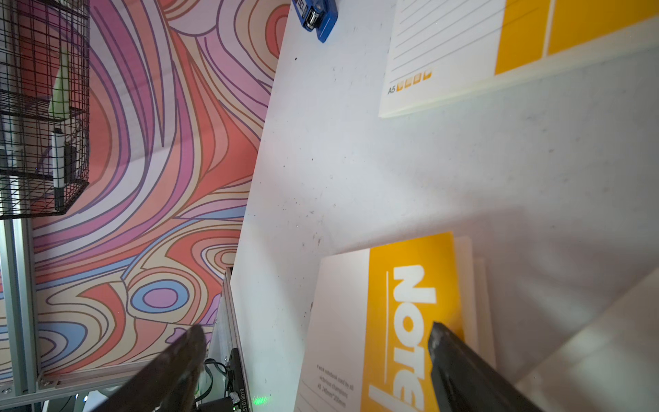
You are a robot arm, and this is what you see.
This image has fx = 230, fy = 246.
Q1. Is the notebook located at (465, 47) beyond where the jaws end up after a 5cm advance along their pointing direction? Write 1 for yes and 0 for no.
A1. 1

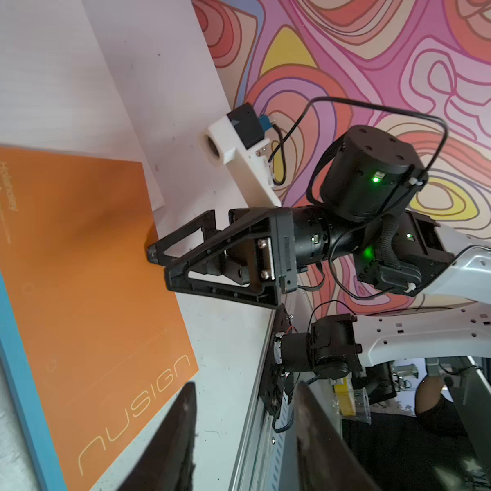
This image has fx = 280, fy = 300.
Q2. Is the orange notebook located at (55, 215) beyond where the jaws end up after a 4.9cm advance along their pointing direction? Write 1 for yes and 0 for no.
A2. 1

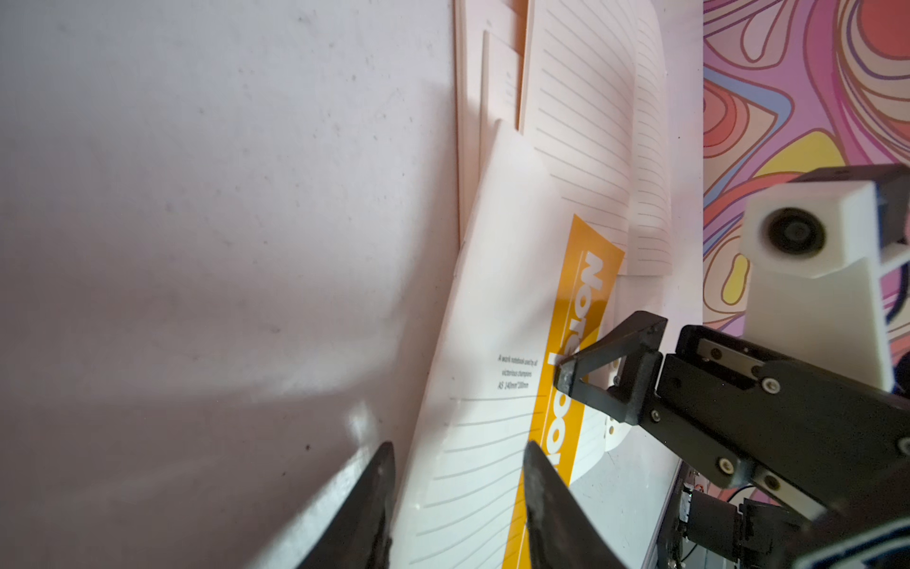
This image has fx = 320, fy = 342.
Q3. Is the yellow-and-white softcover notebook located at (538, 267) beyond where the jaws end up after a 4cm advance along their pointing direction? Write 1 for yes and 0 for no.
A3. 1

